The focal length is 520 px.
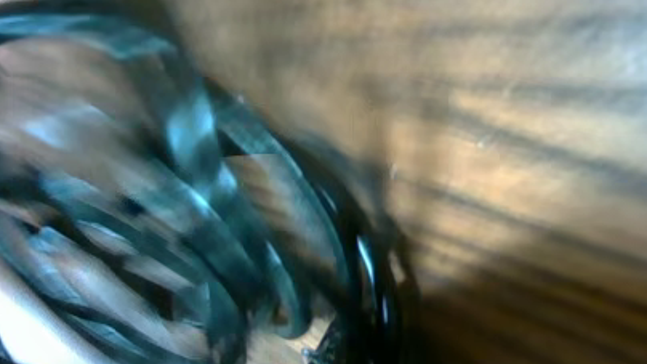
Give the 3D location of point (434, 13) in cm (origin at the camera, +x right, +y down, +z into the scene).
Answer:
(1.6, -2.4, 7.2)

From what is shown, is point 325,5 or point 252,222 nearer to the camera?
point 325,5

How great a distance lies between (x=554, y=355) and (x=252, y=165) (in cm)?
6.7

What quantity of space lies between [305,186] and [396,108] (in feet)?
0.089

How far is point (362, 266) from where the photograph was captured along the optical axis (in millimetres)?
96

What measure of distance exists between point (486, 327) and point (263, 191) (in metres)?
0.051

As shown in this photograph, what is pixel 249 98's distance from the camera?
10.8 centimetres

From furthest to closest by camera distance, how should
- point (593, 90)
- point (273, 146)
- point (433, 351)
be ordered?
point (273, 146), point (433, 351), point (593, 90)

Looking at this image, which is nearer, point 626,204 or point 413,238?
point 626,204

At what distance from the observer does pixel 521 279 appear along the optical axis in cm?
7.6

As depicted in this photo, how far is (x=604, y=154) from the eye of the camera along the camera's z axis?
0.060 meters

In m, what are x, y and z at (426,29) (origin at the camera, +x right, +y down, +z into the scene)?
(0.015, -0.022, 0.074)

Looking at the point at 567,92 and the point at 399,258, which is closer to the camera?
the point at 567,92

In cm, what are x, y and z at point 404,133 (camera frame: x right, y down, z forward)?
(1.3, -0.8, 8.4)

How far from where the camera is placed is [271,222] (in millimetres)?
109

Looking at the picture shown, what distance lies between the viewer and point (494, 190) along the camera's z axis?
7.4 centimetres

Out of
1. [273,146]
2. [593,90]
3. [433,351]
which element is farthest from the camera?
[273,146]

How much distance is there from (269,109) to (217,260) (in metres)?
0.037

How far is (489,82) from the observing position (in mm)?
69

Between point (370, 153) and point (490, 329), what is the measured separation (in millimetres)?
36

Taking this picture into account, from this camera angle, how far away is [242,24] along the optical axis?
10.4cm

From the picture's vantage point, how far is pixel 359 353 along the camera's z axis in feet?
0.261
